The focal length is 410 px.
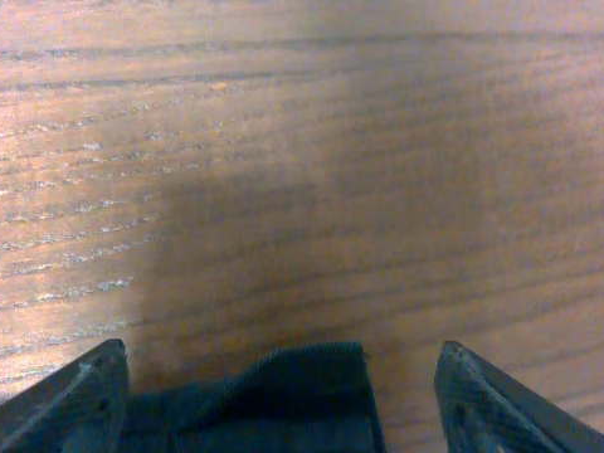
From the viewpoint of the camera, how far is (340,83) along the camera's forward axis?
0.12 m

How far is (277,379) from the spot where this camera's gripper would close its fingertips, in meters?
0.01

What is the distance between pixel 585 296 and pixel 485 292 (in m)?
0.03

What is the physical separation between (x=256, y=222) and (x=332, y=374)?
0.05 m

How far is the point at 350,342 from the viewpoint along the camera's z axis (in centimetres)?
11.1

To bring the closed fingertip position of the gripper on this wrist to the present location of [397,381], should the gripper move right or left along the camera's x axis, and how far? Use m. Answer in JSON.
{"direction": "right", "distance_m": 0.031}

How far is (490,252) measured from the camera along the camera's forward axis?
118mm

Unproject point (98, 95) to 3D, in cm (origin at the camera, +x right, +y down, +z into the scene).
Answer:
(-6.0, -3.9, 11.6)

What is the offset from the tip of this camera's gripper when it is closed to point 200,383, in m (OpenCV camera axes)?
(-0.022, 0.007, 0.012)

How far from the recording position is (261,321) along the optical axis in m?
0.11

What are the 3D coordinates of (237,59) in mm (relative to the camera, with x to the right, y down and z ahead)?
(-19, -50, 121)

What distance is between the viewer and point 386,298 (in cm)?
11.4

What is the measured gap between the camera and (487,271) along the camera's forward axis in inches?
4.60

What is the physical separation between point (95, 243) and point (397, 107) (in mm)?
95

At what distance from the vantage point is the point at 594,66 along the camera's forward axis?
0.421 ft

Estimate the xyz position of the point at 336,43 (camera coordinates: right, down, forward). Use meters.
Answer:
(0.010, -0.055, 0.124)

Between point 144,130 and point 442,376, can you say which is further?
point 144,130

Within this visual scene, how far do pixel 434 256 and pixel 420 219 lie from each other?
1.1 cm

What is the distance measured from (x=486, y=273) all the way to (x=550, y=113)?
53 mm

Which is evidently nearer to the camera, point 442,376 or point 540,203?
point 442,376

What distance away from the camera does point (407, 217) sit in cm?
11.7

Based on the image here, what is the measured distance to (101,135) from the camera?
11.5 centimetres

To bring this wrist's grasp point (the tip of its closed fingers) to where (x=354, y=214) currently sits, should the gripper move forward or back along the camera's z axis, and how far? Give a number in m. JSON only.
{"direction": "forward", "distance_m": 0.022}
